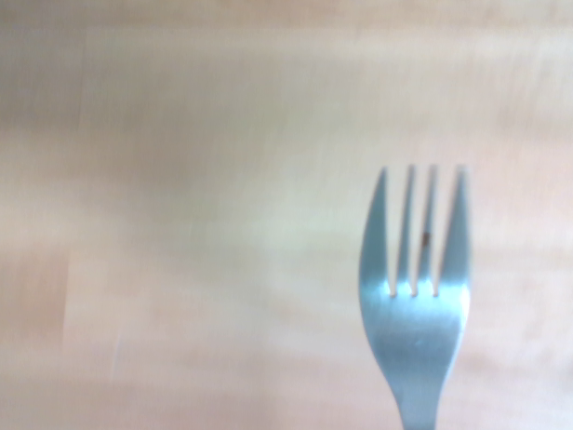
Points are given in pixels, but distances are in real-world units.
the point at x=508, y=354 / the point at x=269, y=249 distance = 0.11 metres
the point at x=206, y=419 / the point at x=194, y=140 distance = 0.12 metres
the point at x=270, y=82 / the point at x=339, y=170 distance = 0.05 metres
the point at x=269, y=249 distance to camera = 0.26 metres
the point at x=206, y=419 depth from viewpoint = 0.25 metres
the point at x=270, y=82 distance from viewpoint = 0.26 metres
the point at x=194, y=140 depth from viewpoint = 0.26 metres
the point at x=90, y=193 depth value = 0.26 metres
